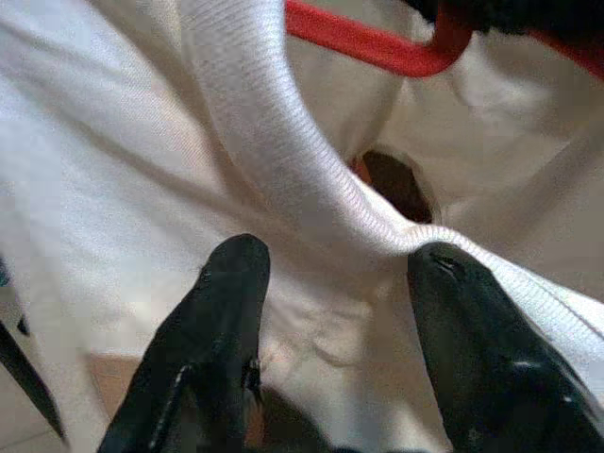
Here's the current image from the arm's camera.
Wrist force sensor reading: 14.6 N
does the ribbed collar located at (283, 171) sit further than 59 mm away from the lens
yes
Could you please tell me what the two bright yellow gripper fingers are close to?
The gripper fingers are actually black, and they are close to pale fabric.
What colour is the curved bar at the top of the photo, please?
Red.
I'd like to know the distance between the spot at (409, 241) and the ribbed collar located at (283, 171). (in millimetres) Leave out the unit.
37
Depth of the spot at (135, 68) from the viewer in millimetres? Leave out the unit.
119
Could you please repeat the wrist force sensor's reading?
The wrist force sensor reads 14.6 N.
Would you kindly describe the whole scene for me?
Pale fabric with a thick ribbed edge fills most of the view, with two black gripper fingers reaching in from the bottom. A curved bar and something dark can be seen along the top, and part of a tiled floor shows at the lower left.
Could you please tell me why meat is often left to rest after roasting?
Resting helps the meat keep more of its juices when it is sliced.
